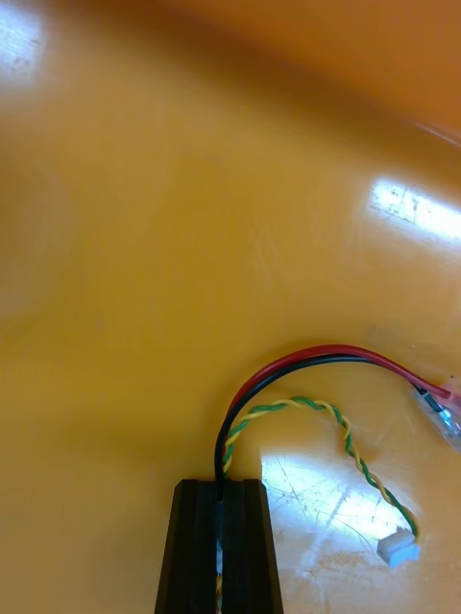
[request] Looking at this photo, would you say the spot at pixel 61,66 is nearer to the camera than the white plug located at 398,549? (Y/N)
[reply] Y.
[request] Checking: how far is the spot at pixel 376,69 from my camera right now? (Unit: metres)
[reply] It's about 0.075 metres away.
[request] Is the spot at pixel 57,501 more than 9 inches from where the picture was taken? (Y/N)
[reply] N.
